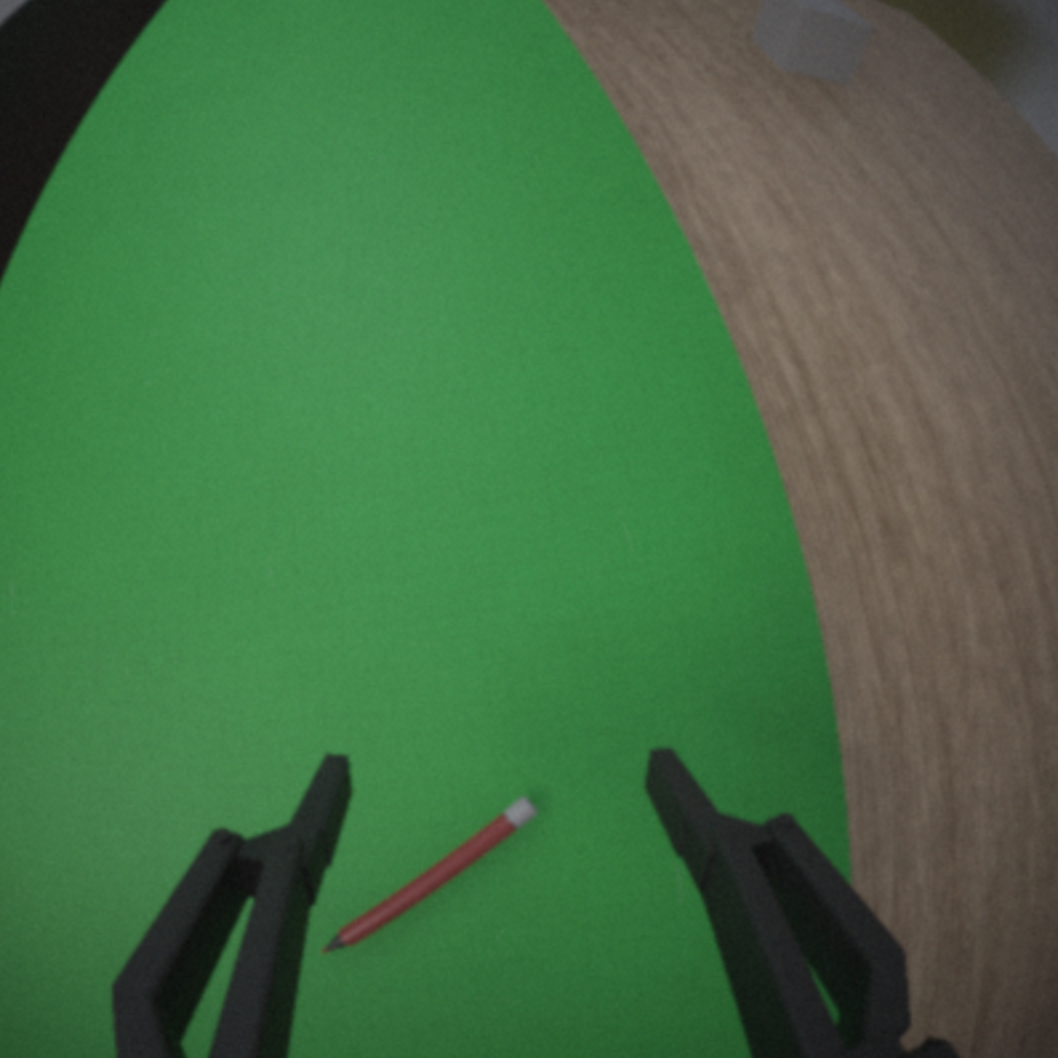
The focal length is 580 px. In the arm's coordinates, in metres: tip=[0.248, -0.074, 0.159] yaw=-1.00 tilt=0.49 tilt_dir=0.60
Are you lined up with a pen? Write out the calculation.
Pen: pixel (435, 875)
Going straight down, the gripper lands at: (491, 752)
Error right in the picture ≈ -0.024 m
Error up in the picture ≈ -0.054 m
Picture right, in the arm's axes = (cos(yaw), sin(yaw)) = (cos(-1.00), sin(-1.00)) = (0.540, -0.841)
Picture up, in the arm's axes = (-sin(yaw), cos(yaw)) = (0.841, 0.540)
Move = error right × picture right + error up × picture up = -0.024 × (0.540, -0.841) + (-0.054) × (0.841, 0.540) = (-0.058, -0.009) m
Target = tip + move = (0.248, -0.074) + (-0.058, -0.009) = (0.190, -0.083) m
Length of the move = √((-0.058)² + (-0.009)²) = 0.059 m
Lined up (within 0.02 m)? 0.059 ≥ 0.02, so no
